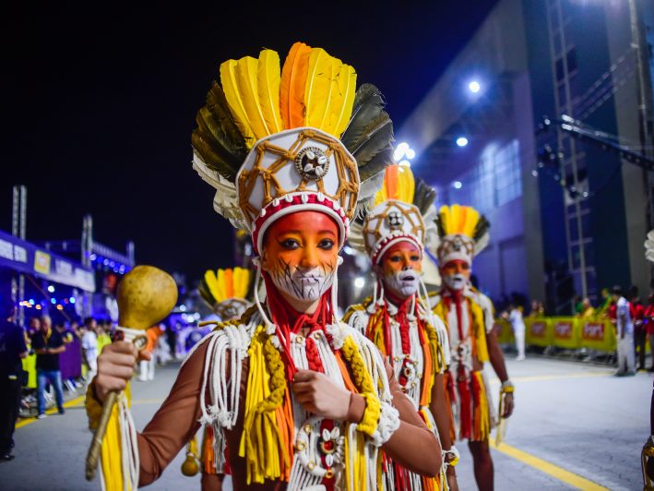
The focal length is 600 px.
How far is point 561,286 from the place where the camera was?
25807mm

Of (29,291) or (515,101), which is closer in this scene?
(29,291)

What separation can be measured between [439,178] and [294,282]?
39.9 meters

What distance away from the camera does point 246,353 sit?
216 cm

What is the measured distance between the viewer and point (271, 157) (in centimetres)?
223

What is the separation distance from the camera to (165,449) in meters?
1.95

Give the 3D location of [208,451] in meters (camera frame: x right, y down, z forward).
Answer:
(-0.95, 1.66, 4.86)

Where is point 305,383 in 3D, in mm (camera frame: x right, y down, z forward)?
(-69, 448, 1963)

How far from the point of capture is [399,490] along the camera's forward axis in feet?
8.46

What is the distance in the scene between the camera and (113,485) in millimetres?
1714

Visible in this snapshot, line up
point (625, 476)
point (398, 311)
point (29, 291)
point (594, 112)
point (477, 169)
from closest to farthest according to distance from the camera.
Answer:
point (398, 311) < point (625, 476) < point (29, 291) < point (594, 112) < point (477, 169)

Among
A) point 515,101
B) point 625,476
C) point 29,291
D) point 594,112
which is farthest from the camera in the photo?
point 515,101

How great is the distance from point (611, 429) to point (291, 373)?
23.7ft

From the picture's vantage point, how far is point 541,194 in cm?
2675

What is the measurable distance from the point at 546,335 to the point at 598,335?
3934 mm

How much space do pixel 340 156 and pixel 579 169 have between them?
24.3 meters

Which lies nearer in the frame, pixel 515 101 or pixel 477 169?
pixel 515 101

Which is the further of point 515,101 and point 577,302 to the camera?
point 515,101

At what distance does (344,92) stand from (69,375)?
14.5 metres

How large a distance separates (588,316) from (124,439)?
1896 cm

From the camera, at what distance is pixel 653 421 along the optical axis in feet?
11.2

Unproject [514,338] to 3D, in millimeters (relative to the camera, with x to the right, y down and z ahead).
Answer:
(7490, 3707, 24063)

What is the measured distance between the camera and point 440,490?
9.60 ft
